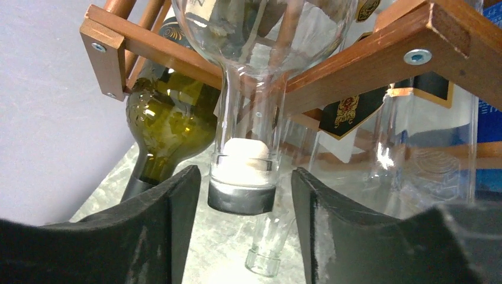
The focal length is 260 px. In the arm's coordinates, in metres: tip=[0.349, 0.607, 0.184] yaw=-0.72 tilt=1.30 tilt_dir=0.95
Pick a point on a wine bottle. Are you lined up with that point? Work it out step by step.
Wine bottle: at (171, 102)
Where the gripper would land, going straight down: (245, 173)
Gap right in the picture ~ -0.057 m
Gap up in the picture ~ 0.058 m
Picture right, in the arm's axes = (cos(yaw), sin(yaw)) = (cos(-0.72), sin(-0.72)) = (0.752, -0.659)
Picture up, in the arm's axes = (-sin(yaw), cos(yaw)) = (0.659, 0.752)
Move = gap right * picture right + gap up * picture up = -0.057 * (0.752, -0.659) + 0.058 * (0.659, 0.752) = (-0.005, 0.081) m
Goal = tip + move = (0.349, 0.607) + (-0.005, 0.081) = (0.344, 0.688) m
Length of the move = sqrt((-0.005)**2 + 0.081**2) = 0.081 m
Lined up (within 0.02 m)? 0.081 >= 0.02, so no
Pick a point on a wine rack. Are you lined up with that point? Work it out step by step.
Wine rack: at (436, 26)
Where the gripper would land, going straight down: (245, 173)
Gap right in the picture ~ 0.085 m
Gap up in the picture ~ 0.014 m
Picture right, in the arm's axes = (cos(yaw), sin(yaw)) = (cos(-0.72), sin(-0.72)) = (0.752, -0.659)
Picture up, in the arm's axes = (-sin(yaw), cos(yaw)) = (0.659, 0.752)
Move = gap right * picture right + gap up * picture up = 0.085 * (0.752, -0.659) + 0.014 * (0.659, 0.752) = (0.073, -0.045) m
Goal = tip + move = (0.349, 0.607) + (0.073, -0.045) = (0.422, 0.562) m
Length of the move = sqrt(0.073**2 + (-0.045)**2) = 0.086 m
Lined up (within 0.02 m)? 0.086 >= 0.02, so no
